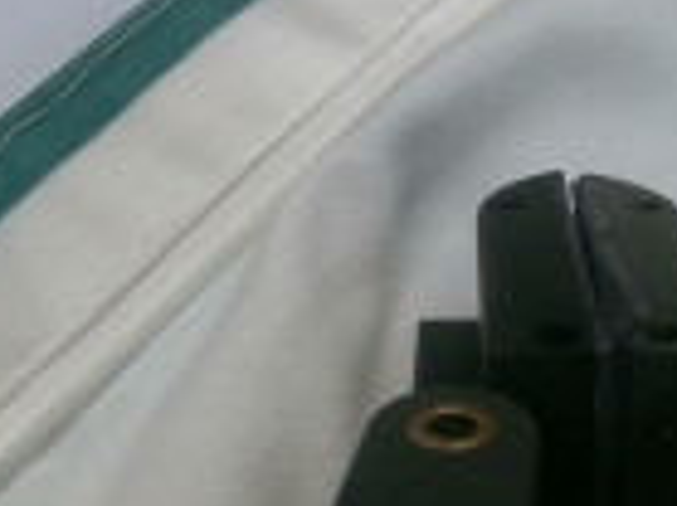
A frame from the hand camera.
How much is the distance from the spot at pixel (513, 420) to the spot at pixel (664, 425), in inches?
approx. 0.5 in

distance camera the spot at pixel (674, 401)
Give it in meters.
approx. 0.077 m

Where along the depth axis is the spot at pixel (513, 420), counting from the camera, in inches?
approx. 2.9 in

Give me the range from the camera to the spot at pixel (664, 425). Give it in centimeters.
approx. 7.8 cm

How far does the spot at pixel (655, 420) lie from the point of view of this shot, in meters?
approx. 0.078 m

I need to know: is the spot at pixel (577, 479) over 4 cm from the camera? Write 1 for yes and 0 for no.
1

